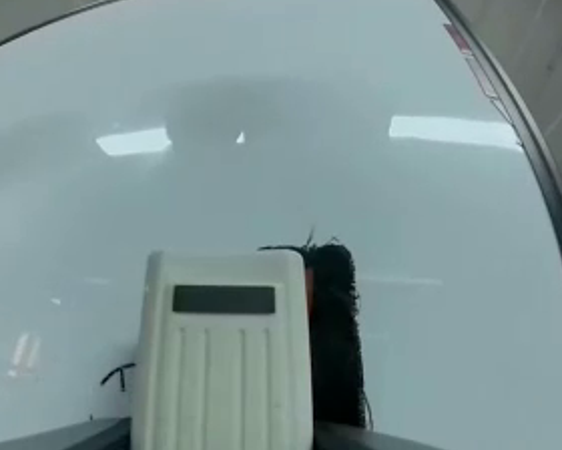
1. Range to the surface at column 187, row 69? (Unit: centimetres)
about 24.1 centimetres
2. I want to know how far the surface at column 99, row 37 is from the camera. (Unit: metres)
about 0.315 metres
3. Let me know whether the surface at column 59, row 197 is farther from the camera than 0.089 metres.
yes
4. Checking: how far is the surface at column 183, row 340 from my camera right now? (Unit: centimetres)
about 9.3 centimetres
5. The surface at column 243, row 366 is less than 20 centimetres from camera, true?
yes
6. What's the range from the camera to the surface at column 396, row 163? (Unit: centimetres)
about 17.4 centimetres
